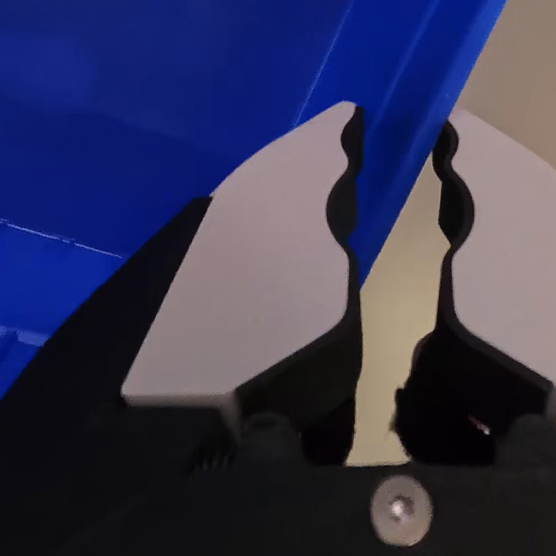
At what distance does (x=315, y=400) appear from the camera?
79 mm

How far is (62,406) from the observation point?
0.075m

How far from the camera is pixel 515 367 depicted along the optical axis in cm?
6.6

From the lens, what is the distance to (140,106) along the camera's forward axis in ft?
0.655

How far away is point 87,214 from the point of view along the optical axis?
22.0cm

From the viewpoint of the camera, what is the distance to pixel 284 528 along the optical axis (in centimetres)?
5.6
